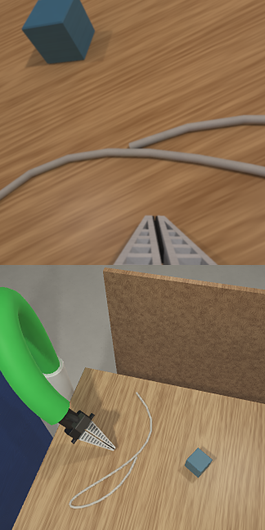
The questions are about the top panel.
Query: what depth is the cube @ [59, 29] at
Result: 24.4 centimetres
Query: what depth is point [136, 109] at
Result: 21.6 centimetres
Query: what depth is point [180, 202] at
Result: 16.2 centimetres
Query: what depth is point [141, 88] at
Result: 22.7 centimetres
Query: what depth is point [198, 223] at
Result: 15.2 centimetres
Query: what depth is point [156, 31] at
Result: 26.3 centimetres
